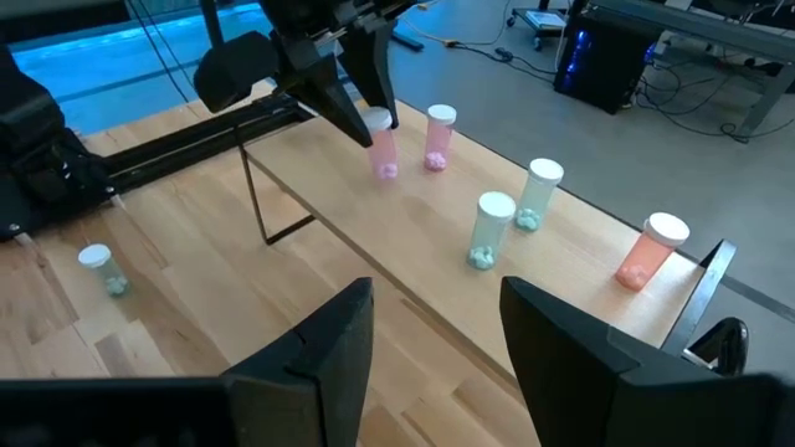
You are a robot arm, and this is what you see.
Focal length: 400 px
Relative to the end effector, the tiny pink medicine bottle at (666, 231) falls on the right.
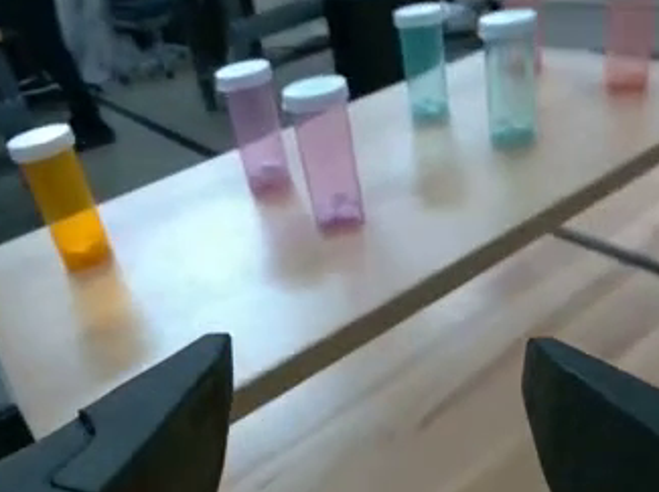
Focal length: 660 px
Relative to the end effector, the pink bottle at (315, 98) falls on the left.
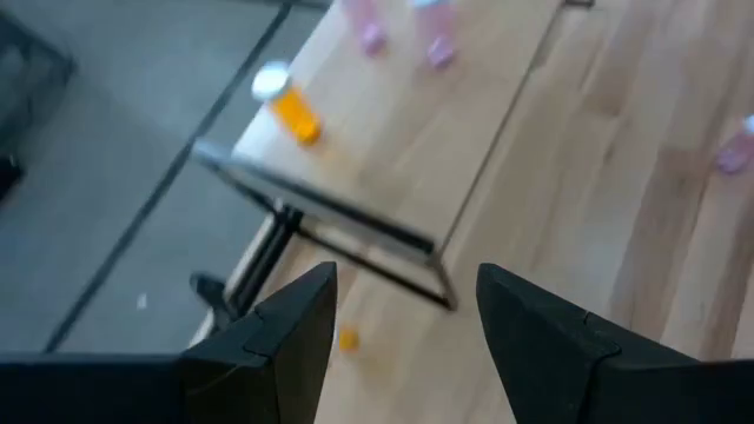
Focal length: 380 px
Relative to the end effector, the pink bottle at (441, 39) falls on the right.
